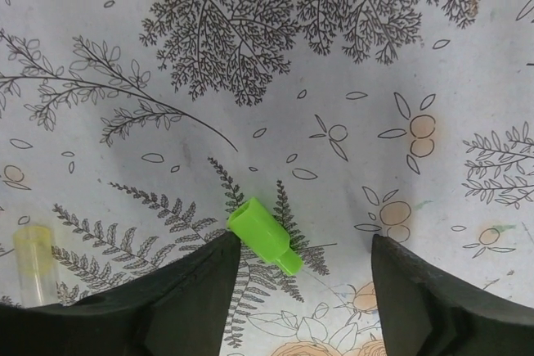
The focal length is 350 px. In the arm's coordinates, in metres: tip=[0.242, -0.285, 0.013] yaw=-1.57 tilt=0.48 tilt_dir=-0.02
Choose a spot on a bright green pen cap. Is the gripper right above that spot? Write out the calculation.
Bright green pen cap: at (251, 223)
Spot straight below the gripper: (302, 241)
Offset right in the picture ≈ -0.020 m
Offset up in the picture ≈ 0.013 m
Picture right, in the arm's axes = (cos(yaw), sin(yaw)) = (cos(-1.57), sin(-1.57)) = (0.001, -1.000)
Picture up, in the arm's axes = (-sin(yaw), cos(yaw)) = (1.000, 0.001)
Move = offset right × picture right + offset up × picture up = -0.020 × (0.001, -1.000) + 0.013 × (1.000, 0.001) = (0.013, 0.020) m
New position = tip + move = (0.242, -0.285) + (0.013, 0.020) = (0.255, -0.265) m
Distance to move = √(0.013² + 0.020²) = 0.024 m
Lined up (within 0.02 m)? 0.024 ≥ 0.02, so no
